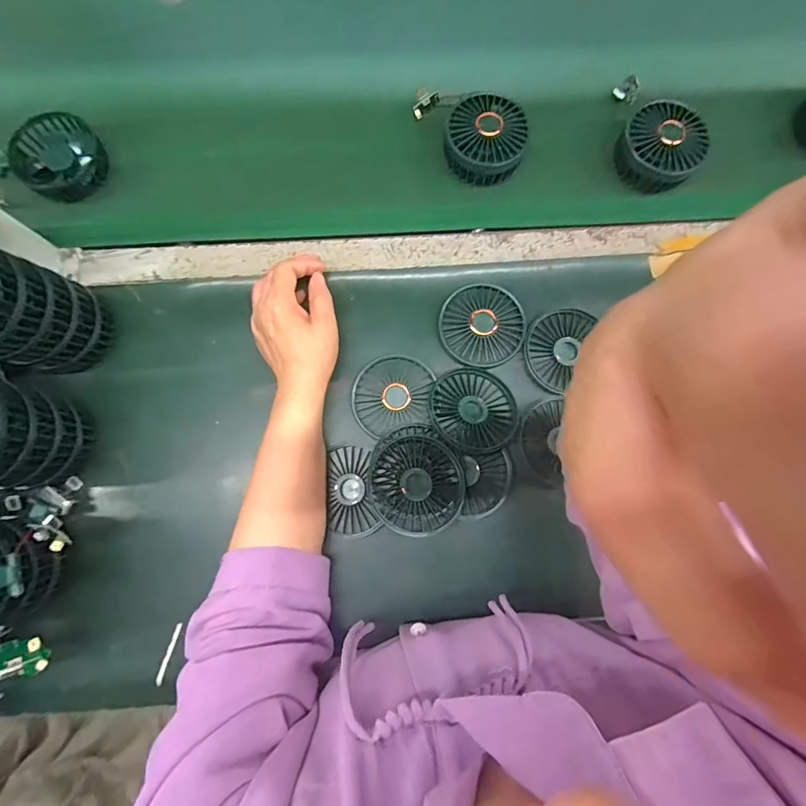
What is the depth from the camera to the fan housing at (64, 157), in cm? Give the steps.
Edge pixels: (5, 157), (108, 157)
Real size parallel to the image plane ≈ 11.0 cm
Apparent size = 108 − 5 = 103 px
Focal length ≈ 450 px
Depth = focal length × real size ÷ apparent size = 450 × 11.0 ÷ 103 = 48.1 cm
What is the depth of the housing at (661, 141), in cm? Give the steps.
Edge pixels: (614, 146), (709, 146)
Real size parallel to the image plane ≈ 10.0 cm
Apparent size = 709 − 614 = 95 px
Depth = focal length × real size ÷ apparent size = 450 × 10.0 ÷ 95 = 47.4 cm
